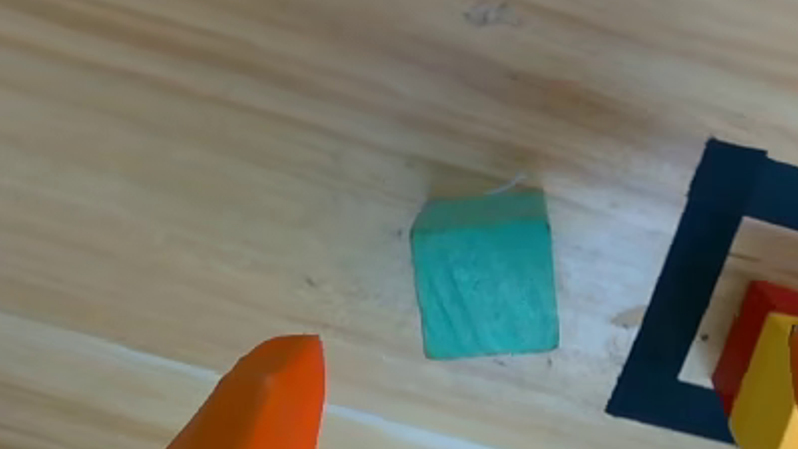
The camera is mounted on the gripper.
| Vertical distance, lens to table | 25.8 cm |
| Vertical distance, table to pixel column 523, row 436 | 0.0 cm |
